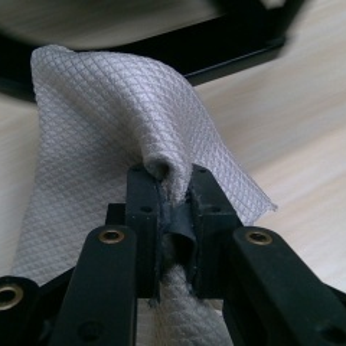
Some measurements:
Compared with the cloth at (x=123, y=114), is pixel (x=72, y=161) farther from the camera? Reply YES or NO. YES
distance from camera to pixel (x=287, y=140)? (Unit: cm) 20.5 cm
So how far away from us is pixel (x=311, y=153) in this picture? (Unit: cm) 20.4 cm
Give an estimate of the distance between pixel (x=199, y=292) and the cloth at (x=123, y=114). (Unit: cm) 5.8 cm
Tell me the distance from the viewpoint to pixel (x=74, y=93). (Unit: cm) 10.8 cm
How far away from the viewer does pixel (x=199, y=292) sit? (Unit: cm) 8.3 cm
